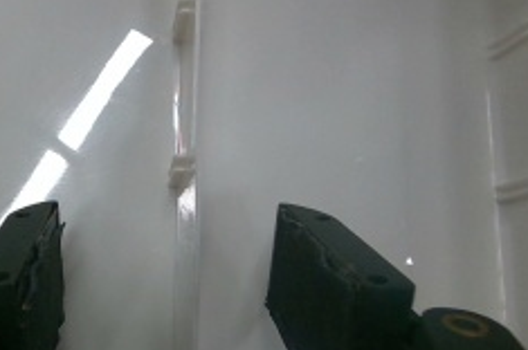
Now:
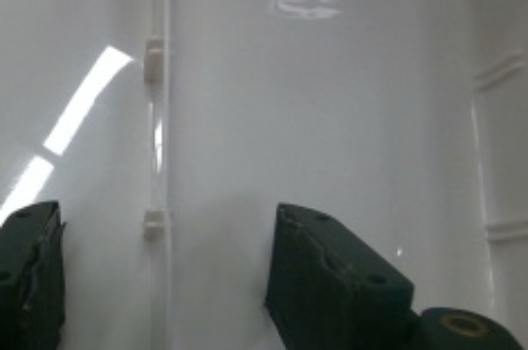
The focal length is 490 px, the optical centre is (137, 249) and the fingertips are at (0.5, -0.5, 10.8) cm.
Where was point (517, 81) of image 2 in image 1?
out of view
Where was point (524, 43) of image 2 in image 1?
out of view
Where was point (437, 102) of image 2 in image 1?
[451, 73]
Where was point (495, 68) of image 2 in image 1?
[508, 36]
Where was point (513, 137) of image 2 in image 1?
[526, 104]
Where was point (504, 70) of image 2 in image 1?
[516, 38]
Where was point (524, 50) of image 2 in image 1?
out of view
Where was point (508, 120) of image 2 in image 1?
[522, 87]
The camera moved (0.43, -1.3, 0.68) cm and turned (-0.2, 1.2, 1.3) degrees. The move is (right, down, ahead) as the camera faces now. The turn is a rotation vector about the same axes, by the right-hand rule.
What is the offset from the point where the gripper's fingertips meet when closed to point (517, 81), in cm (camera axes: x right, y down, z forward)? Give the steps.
Same point in image 1: out of view, so can't triangulate
Depth by eye ≈ 11.5 cm
Right of the camera = (x - centre x) × depth / focal length = (517 - 137) × 11.5 / 490 = 8.9 cm
Down from the camera = (y - centre y) × depth / focal length = (81 - 249) × 11.5 / 490 = -3.9 cm
From the fingertips = (right, down, depth) - fingertips = (8.9, -3.9, 11.5) - (0.5, -0.5, 10.8) = (8.4, -3.4, 0.7) cm
Would the fingertips close on that exact spot? no
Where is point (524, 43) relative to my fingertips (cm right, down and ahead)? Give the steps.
Same point in image 1: out of view, so can't triangulate
Depth by eye ≈ 11.4 cm
Right of the camera = (x - centre x) × depth / focal length = (524 - 137) × 11.4 / 490 = 9.0 cm
Down from the camera = (y - centre y) × depth / focal length = (43 - 249) × 11.4 / 490 = -4.8 cm
From the fingertips = (right, down, depth) - fingertips = (9.0, -4.8, 11.4) - (0.5, -0.5, 10.8) = (8.5, -4.3, 0.6) cm
Would the fingertips close on that exact spot? no
